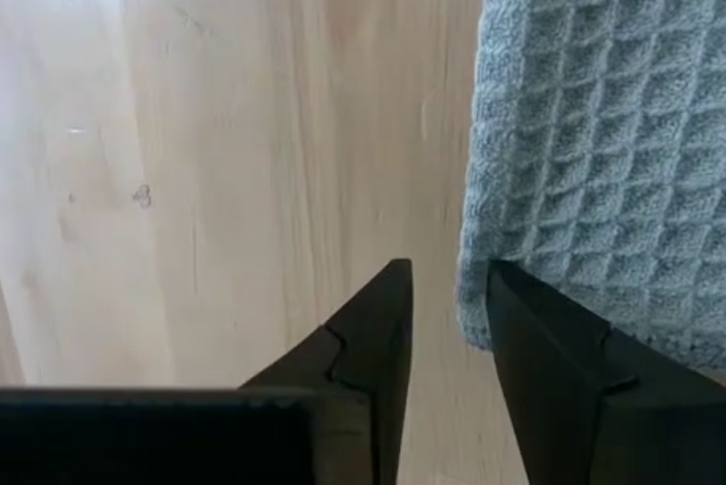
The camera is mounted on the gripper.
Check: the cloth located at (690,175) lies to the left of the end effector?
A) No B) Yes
A)
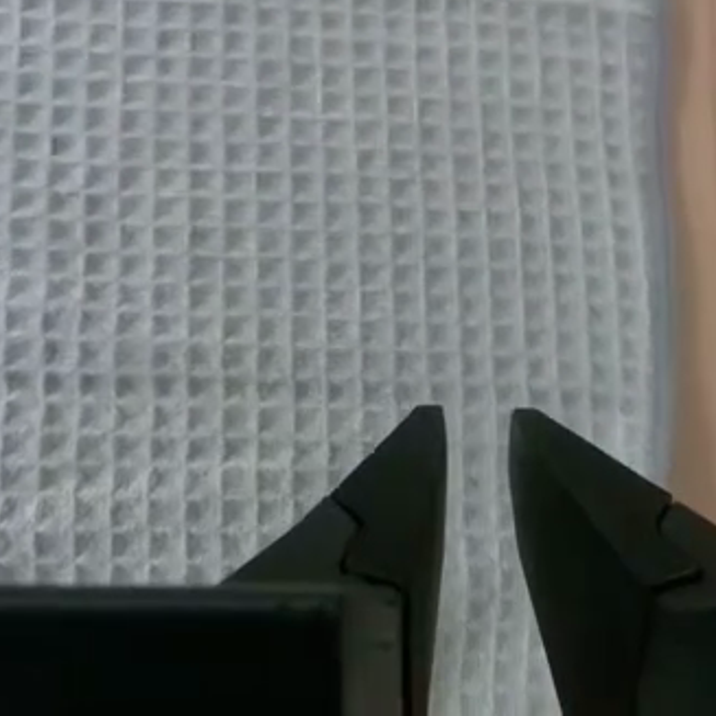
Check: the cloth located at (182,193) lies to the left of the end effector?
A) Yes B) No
A)
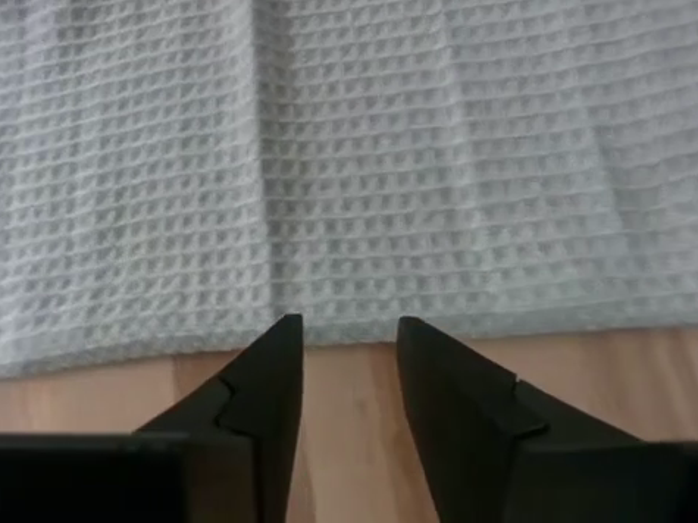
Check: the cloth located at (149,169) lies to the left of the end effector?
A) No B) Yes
B)
